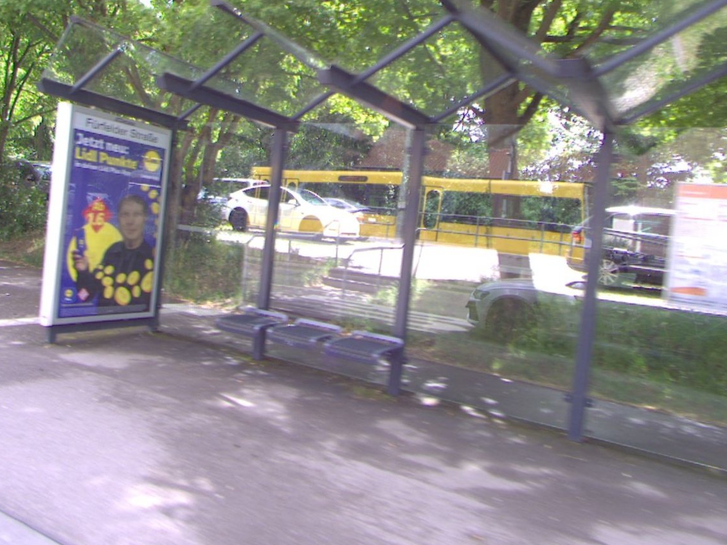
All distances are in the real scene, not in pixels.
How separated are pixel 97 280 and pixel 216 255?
6.19 meters

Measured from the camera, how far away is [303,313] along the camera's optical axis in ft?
30.4

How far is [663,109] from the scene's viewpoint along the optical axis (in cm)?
434

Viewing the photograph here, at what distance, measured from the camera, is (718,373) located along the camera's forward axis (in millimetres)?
7600

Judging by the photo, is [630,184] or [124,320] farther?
[630,184]

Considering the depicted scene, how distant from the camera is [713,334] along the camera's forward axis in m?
8.20

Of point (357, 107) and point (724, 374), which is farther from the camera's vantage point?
point (724, 374)

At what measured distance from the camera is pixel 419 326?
891 centimetres

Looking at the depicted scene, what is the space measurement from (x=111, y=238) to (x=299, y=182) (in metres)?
31.7

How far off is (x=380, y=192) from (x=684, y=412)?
90.3ft

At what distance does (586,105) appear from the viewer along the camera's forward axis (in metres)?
3.70

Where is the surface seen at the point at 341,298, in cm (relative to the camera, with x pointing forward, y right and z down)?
(1046, -38, 40)

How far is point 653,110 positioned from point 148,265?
4986 millimetres

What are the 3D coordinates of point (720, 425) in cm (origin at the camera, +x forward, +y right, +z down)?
(612, 331, 136)

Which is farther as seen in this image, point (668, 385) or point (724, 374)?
point (724, 374)

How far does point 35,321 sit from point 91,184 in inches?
79.2

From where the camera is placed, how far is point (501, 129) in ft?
28.8

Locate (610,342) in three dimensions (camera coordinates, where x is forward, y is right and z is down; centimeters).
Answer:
(827, 314, 84)

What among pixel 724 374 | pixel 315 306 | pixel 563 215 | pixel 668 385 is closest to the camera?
pixel 668 385

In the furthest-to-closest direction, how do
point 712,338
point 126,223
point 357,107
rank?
1. point 712,338
2. point 126,223
3. point 357,107

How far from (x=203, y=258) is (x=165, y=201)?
17.3 ft

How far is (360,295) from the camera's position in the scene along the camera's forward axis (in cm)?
1107

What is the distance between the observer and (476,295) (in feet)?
30.9
